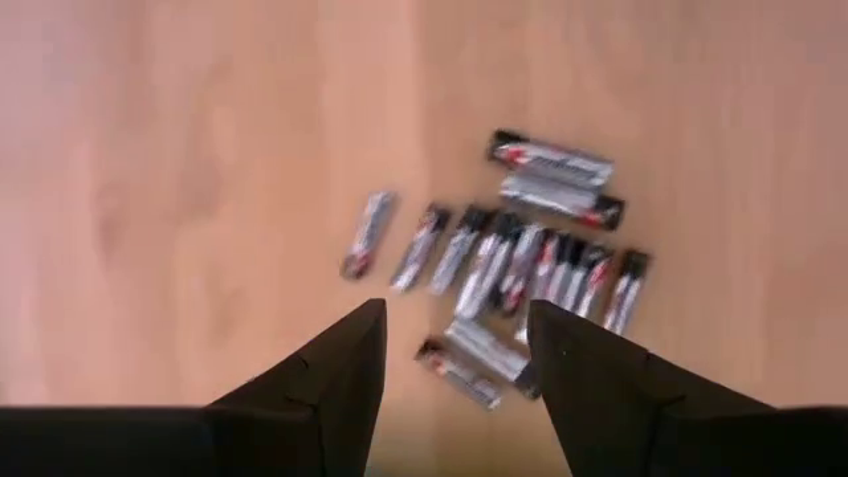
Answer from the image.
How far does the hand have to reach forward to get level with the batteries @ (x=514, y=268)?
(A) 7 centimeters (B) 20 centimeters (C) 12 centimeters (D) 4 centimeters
A
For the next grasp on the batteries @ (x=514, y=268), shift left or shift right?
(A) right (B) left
A
